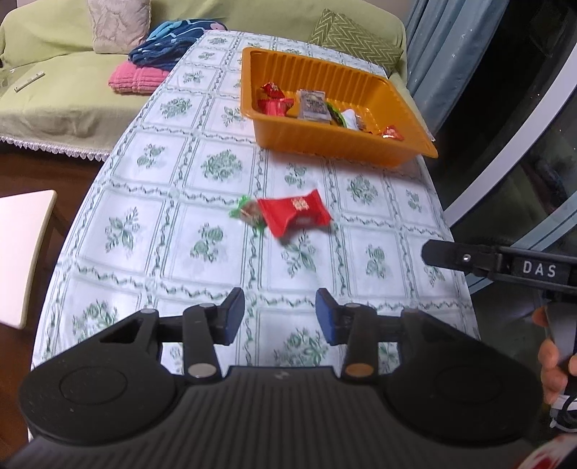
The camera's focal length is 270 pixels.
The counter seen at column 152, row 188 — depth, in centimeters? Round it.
That's 26 cm.
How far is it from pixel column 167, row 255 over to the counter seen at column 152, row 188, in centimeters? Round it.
I'd say 8 cm.
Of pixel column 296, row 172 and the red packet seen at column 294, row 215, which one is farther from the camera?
Pixel column 296, row 172 lies farther out.
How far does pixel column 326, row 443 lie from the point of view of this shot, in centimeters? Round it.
The depth is 4 cm.
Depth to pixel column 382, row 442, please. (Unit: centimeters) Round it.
Estimated at 4 cm.
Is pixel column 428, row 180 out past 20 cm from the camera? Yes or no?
yes
